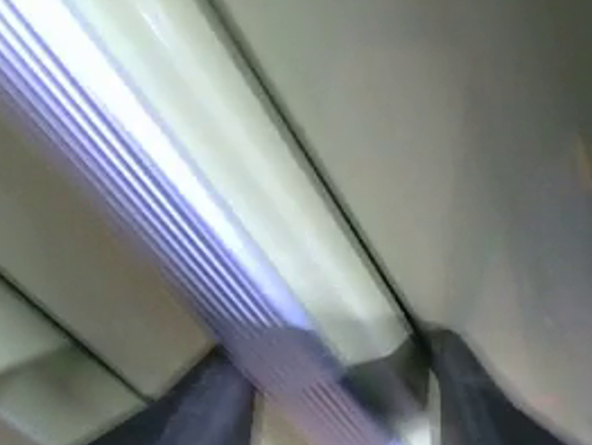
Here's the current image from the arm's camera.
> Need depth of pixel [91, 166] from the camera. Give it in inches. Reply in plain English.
The range from the camera to pixel [91, 166] is 3.9 inches.
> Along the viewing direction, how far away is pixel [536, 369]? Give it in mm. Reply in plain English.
The estimated depth of pixel [536, 369] from the camera is 142 millimetres.
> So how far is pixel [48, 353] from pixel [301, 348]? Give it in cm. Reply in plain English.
The vector from pixel [48, 353] to pixel [301, 348] has a length of 5.2 centimetres.
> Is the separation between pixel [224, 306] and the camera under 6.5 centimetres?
No
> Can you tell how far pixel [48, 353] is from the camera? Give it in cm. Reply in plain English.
In camera coordinates, pixel [48, 353] has a depth of 15.2 centimetres.
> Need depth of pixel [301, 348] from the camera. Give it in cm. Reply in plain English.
Relative to the camera, pixel [301, 348] sits at a depth of 12.3 centimetres.
